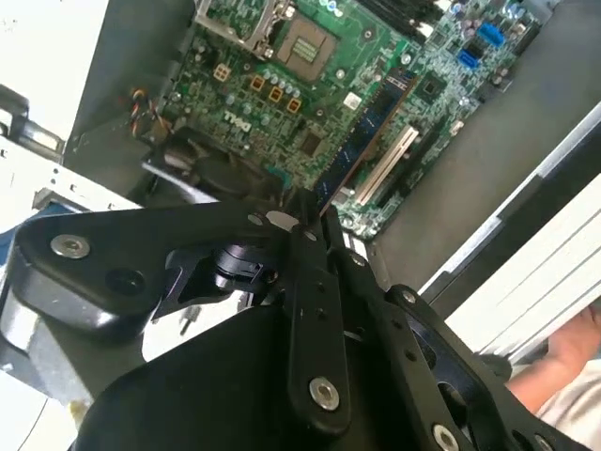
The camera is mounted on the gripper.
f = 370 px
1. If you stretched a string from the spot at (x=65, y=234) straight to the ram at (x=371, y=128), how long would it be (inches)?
It's about 4.3 inches.
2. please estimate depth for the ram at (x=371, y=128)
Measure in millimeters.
Estimated at 142 millimeters.
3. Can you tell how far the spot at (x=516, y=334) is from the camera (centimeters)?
It's about 49.1 centimeters away.
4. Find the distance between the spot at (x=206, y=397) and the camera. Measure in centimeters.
About 6.0 centimeters from the camera.
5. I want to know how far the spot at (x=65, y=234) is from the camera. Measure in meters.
Maybe 0.073 meters.
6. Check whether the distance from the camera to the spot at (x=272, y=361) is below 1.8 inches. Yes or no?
No
